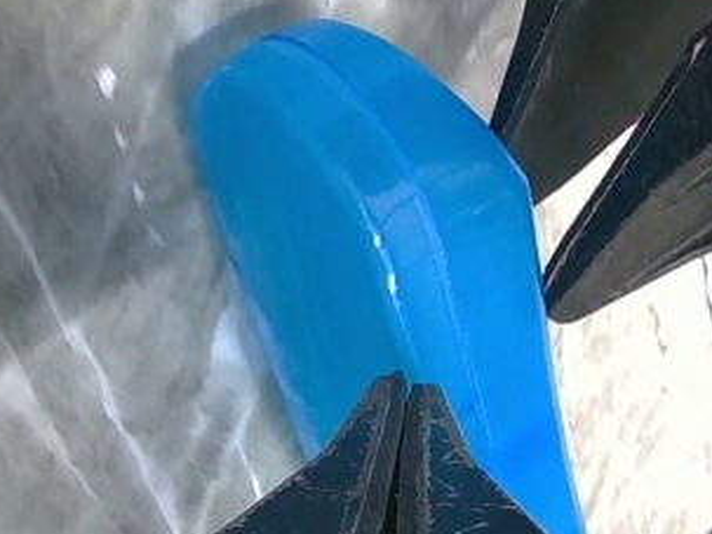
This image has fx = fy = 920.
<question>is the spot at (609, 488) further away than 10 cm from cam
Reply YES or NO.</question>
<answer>YES.</answer>
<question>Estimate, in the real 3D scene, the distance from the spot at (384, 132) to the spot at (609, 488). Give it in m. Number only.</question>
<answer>0.219</answer>
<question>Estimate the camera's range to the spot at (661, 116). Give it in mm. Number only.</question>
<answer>134</answer>
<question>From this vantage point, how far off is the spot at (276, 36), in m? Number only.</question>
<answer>0.156</answer>
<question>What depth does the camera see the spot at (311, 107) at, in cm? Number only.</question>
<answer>14.4</answer>
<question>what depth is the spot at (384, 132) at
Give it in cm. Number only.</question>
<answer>14.1</answer>
